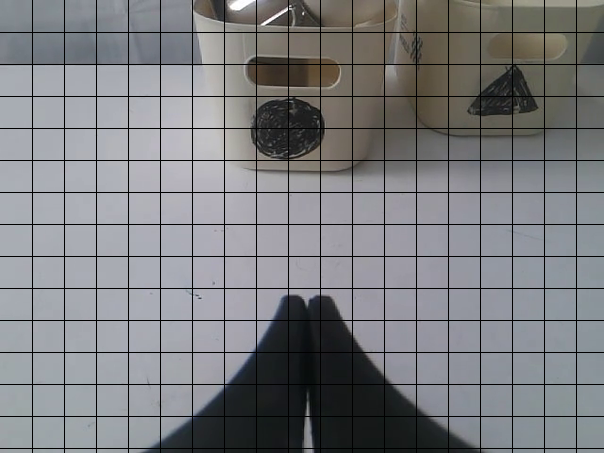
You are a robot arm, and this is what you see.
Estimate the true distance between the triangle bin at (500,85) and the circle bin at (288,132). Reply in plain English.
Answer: Between the triangle bin at (500,85) and the circle bin at (288,132), the distance is 220 mm.
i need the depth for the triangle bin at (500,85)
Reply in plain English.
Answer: The triangle bin at (500,85) appears at a camera distance of 462 mm.
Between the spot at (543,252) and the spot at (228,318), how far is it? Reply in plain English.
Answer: The spot at (228,318) and the spot at (543,252) are 253 mm apart.
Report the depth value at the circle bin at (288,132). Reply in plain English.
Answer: The picture puts the circle bin at (288,132) at a depth of 416 mm.
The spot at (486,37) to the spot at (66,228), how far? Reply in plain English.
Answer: The spot at (66,228) lies at a distance from the spot at (486,37) of about 401 mm.
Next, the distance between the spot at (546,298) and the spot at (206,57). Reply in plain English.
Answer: The straight-line distance between the spot at (546,298) and the spot at (206,57) is 316 mm.
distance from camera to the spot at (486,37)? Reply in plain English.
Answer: The z-distance from the camera to the spot at (486,37) is 426 mm.
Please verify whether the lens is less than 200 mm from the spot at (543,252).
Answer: no
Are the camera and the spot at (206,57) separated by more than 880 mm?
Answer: no
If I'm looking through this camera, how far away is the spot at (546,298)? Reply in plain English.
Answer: Along the camera's viewing axis, the spot at (546,298) is 333 mm out.
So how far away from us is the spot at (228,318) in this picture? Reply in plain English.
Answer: The distance from the camera to the spot at (228,318) is 310 mm.
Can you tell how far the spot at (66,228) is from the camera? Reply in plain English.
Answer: Relative to the camera, the spot at (66,228) sits at a depth of 383 mm.
